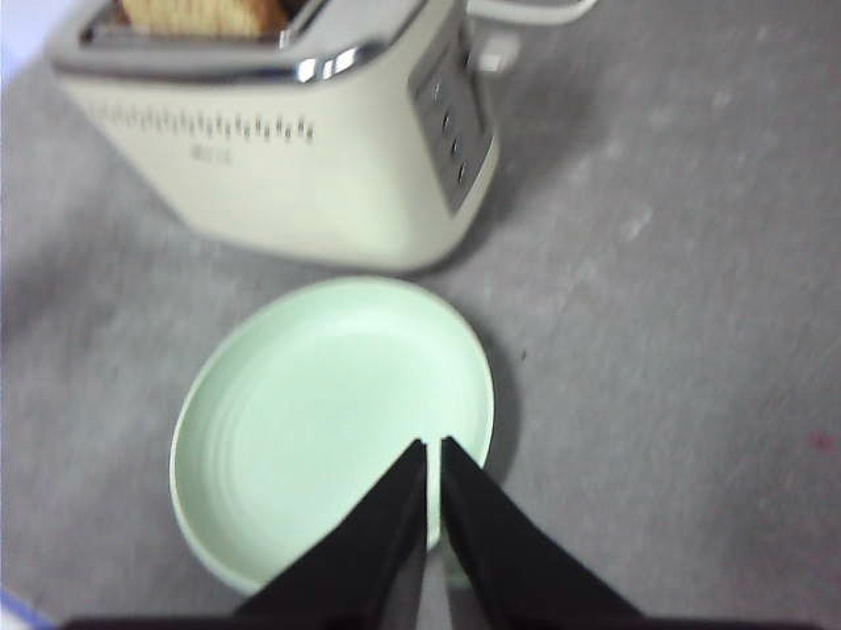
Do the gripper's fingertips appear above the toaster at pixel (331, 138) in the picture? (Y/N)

N.

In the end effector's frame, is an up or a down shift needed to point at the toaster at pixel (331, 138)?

Up.

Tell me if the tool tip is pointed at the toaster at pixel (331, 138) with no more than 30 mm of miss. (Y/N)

N.

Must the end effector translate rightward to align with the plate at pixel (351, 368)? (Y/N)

N.

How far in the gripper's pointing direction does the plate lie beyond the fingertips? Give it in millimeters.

248 mm.

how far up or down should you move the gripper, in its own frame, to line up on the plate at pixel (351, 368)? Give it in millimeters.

103 mm down.

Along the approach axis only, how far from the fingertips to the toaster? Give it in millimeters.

215 mm.

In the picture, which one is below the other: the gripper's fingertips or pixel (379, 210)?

The gripper's fingertips.

